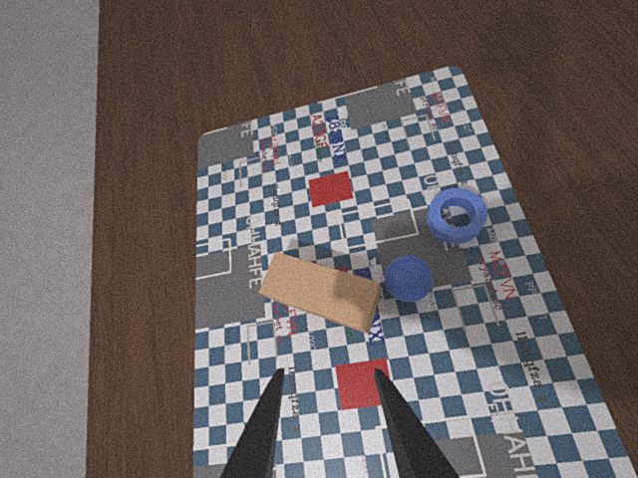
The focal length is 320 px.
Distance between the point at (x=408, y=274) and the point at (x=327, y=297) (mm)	73 mm
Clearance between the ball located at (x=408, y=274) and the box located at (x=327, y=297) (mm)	5 mm
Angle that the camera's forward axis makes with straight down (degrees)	24 degrees
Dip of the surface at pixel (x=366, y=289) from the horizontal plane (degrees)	0 degrees
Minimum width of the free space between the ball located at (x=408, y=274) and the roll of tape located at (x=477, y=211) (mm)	36 mm
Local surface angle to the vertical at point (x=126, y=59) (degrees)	90 degrees
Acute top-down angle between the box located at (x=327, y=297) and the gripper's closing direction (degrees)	20 degrees
